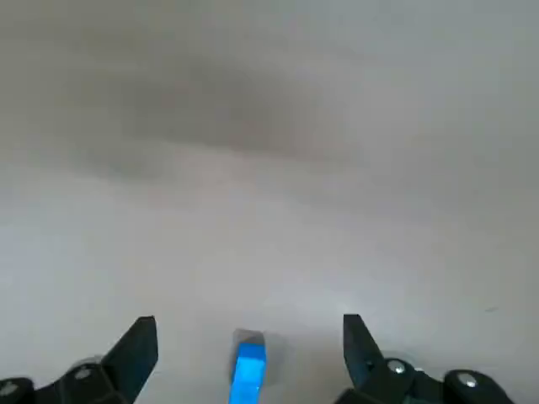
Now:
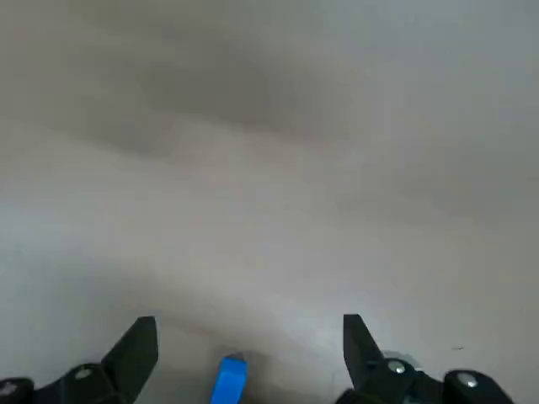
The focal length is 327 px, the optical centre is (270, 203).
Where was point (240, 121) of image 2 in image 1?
[236, 90]
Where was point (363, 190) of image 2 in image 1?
[373, 152]
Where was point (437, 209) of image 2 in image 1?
[455, 166]
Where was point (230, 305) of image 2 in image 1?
[243, 288]
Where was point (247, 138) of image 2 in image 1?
[245, 107]
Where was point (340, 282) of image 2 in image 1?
[357, 253]
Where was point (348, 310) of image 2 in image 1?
[368, 283]
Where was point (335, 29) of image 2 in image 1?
out of view
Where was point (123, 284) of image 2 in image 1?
[129, 275]
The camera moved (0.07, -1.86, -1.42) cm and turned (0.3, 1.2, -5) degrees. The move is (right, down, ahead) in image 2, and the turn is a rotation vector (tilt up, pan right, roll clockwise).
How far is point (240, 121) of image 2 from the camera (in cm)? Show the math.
Match in image 1: (236, 90)
Lens distortion: small
With the camera's turn undone = (236, 90) rotated by (-0.3, -1.2, 5) degrees = (239, 89)
Disparity in y = 89 - 121 = -32 px
Pixels from centre = 89 - 203 = -114 px
Depth = (focal length × move down - pixels from centre × move ahead) / disparity = (327 × (-1.86) - (-114) × (-1.42)) / (-32) = (-608.22 - 161.88) / (-32) = -770.1 / (-32) = 24.1 cm
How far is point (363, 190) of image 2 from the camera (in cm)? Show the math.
Match in image 1: (373, 152)
Lens distortion: small
With the camera's turn undone = (373, 152) rotated by (-0.3, -1.2, 5) degrees = (369, 163)
Disparity in y = 163 - 190 = -27 px
Pixels from centre = 163 - 203 = -40 px
Depth = (focal length × move down - pixels from centre × move ahead) / disparity = (327 × (-1.86) - (-40) × (-1.42)) / (-27) = (-608.22 - 56.8) / (-27) = -665.02 / (-27) = 24.6 cm
